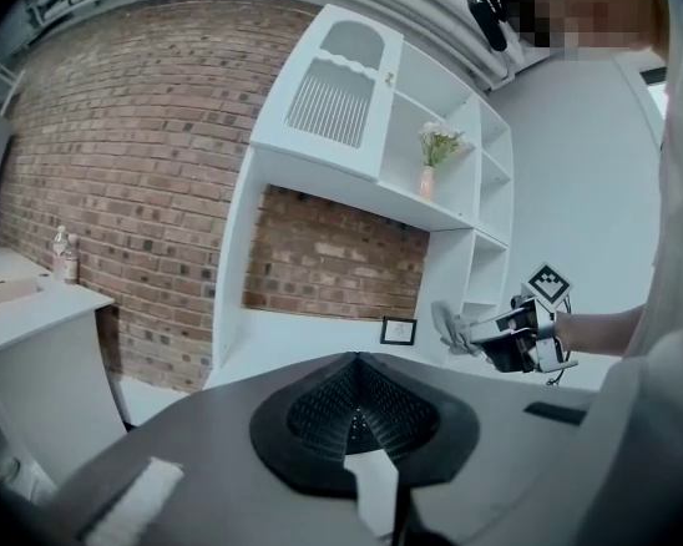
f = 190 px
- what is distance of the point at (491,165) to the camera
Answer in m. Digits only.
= 0.586
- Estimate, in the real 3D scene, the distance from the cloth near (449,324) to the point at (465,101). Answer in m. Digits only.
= 0.987
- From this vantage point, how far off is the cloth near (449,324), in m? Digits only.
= 0.277
